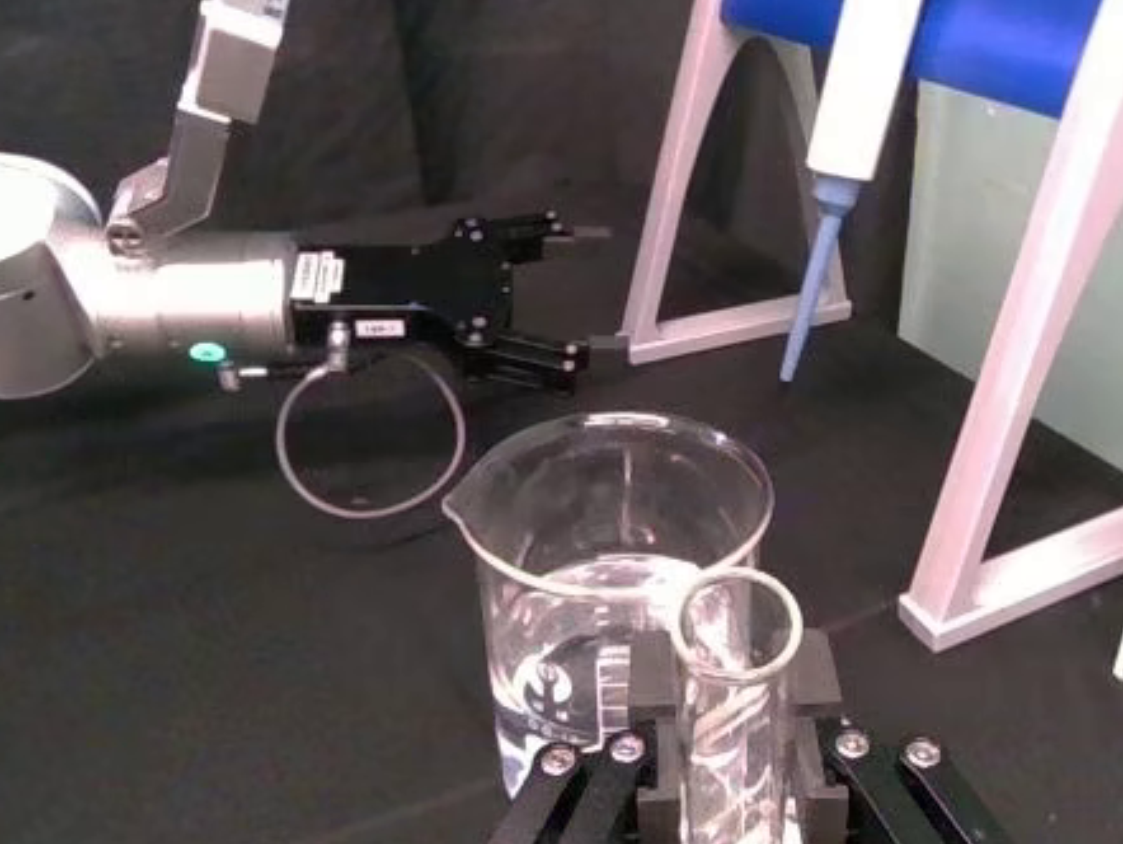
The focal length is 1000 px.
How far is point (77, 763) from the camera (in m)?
0.36
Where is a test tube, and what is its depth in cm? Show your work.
Position in the image: (738, 626)
Edges: (679, 718), (788, 718)
Size in pixels = 788 - 679 = 109 px
True size ≈ 1.5 cm
Depth = focal length × true size / size in pixels = 1000 × 1.5 / 109 = 13.8 cm
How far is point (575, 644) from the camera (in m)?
0.27
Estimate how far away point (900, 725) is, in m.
0.38
